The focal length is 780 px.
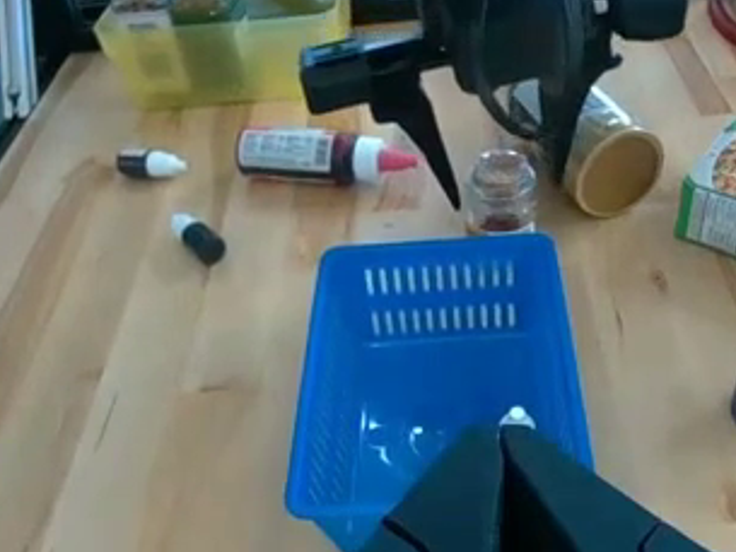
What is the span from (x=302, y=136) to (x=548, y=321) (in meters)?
0.240

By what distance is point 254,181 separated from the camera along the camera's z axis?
1.805ft

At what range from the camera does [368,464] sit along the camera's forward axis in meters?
0.360

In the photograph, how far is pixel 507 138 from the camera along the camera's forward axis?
0.552 meters

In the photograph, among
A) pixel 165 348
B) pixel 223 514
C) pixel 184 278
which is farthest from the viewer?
pixel 184 278

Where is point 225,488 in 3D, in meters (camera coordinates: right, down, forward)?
(-0.065, 0.098, 0.361)

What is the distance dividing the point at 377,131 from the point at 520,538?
1.689ft

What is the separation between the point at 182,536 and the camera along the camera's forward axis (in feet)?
1.133

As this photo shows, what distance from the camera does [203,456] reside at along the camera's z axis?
1.238ft

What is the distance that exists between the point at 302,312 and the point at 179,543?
0.148m

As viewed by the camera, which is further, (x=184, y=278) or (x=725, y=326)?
(x=184, y=278)

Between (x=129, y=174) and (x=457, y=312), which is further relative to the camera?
(x=129, y=174)

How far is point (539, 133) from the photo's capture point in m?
0.422

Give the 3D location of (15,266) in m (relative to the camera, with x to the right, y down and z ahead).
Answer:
(-0.220, -0.005, 0.513)

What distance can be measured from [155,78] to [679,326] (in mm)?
437

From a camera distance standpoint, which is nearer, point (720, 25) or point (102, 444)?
point (102, 444)

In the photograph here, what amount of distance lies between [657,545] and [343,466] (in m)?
0.286

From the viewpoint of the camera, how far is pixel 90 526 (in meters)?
0.356

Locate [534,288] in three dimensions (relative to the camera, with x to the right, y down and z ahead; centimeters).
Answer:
(8.3, 0.6, 38.3)

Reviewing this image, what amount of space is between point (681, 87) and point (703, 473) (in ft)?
1.126

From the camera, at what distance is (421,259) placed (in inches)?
15.23

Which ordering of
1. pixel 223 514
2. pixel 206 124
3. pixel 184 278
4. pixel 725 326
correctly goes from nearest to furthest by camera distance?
pixel 223 514, pixel 725 326, pixel 184 278, pixel 206 124

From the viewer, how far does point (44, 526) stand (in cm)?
36.0
